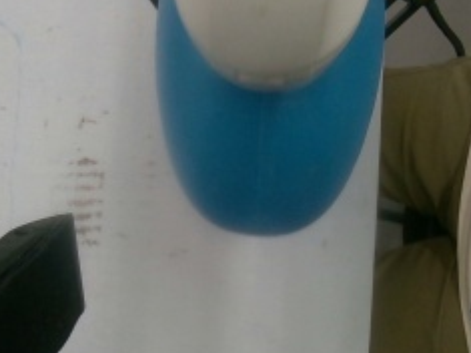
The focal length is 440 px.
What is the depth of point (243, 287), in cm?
35.2
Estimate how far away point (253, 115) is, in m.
0.093
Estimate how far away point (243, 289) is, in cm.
35.2
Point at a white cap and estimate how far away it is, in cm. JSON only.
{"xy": [269, 13], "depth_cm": 8.0}
